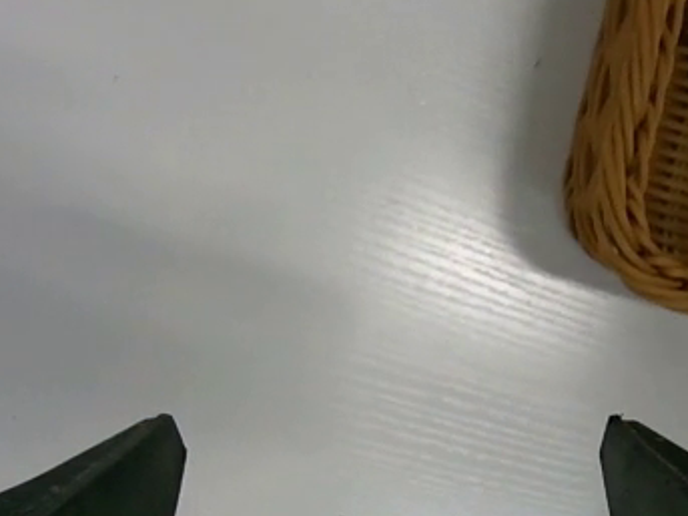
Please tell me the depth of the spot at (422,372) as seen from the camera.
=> 31.4 centimetres
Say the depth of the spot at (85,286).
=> 30.0 centimetres
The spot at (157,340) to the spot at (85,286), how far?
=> 3.2 centimetres
